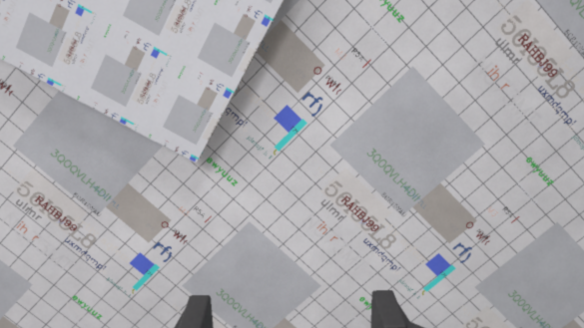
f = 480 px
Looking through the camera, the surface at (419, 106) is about 35.7 centimeters away.
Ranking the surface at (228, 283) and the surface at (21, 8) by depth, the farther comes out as the surface at (228, 283).
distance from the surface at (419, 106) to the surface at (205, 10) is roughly 17.0 centimeters
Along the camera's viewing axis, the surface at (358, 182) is 37.5 centimeters out.
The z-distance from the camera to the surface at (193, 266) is 39.9 centimeters.
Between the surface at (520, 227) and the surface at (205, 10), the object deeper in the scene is the surface at (520, 227).
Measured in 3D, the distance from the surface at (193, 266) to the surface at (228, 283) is 3.3 centimeters.
